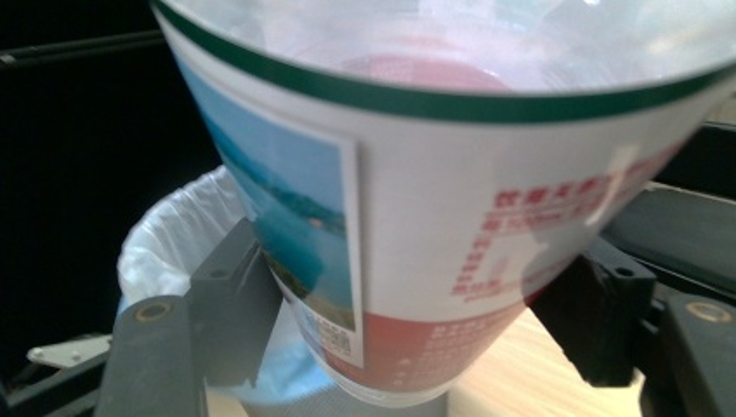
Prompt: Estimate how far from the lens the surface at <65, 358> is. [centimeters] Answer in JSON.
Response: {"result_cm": 35.1}

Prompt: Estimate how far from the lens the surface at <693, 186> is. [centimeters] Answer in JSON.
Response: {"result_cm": 80.8}

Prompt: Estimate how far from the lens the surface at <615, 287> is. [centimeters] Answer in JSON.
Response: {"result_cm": 7.0}

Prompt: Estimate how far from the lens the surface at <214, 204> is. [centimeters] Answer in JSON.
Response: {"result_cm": 34.5}

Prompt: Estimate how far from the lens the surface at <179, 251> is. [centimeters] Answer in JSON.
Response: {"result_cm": 29.8}

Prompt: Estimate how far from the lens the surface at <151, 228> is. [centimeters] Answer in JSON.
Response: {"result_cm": 27.1}

